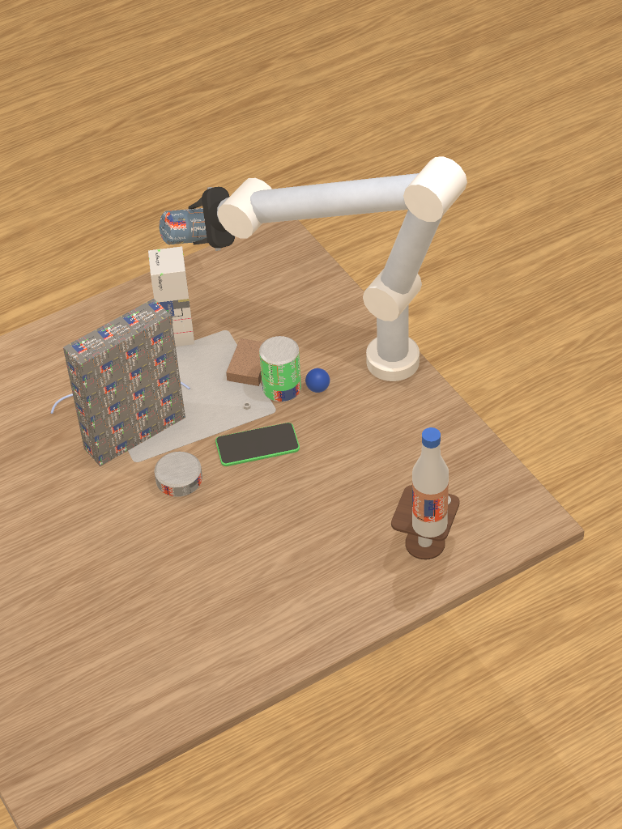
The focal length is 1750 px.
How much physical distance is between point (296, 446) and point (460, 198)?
1.752 metres

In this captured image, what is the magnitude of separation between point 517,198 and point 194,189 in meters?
0.892

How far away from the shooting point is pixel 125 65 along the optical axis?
5.259 metres

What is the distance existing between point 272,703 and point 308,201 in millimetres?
882

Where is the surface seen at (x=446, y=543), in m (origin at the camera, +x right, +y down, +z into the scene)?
(0.239, 0.227, 3.075)

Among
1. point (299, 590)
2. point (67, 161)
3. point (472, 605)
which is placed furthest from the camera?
point (67, 161)

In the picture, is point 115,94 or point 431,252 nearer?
point 431,252

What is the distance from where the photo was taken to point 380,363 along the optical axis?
3.325 metres

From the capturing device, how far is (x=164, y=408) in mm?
3242

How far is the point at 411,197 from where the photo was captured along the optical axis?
9.737ft

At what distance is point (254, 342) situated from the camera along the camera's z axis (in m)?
3.389

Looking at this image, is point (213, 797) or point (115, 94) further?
point (115, 94)

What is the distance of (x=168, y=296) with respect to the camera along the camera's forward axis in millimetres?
3323

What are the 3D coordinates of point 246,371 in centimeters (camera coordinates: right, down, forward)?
(-12.3, -8.1, 333.7)

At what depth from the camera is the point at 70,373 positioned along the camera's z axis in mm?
3091

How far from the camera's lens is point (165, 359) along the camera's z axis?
10.361 ft

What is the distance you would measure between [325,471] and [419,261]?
1.375 feet
